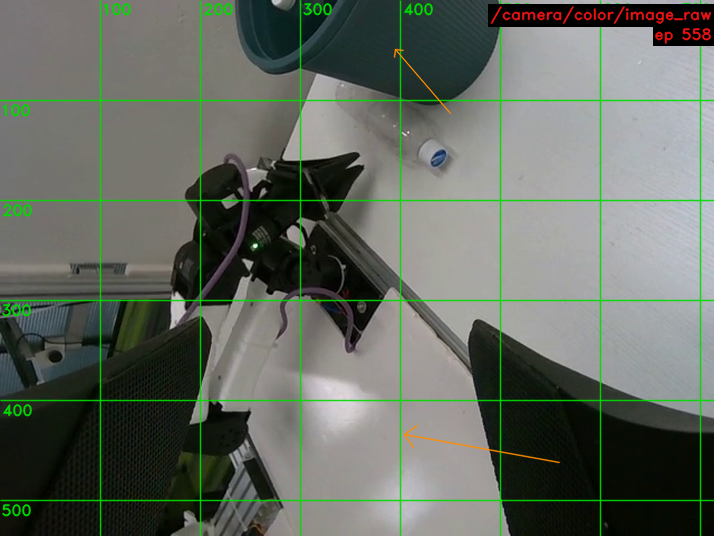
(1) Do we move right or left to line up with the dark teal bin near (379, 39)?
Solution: With respect to the fingers, the dark teal bin near (379, 39) is located on the right.
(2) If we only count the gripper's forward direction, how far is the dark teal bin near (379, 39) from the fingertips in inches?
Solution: Only counting the approach direction, the dark teal bin near (379, 39) is forward of the fingertip plane by 14.0 inches.
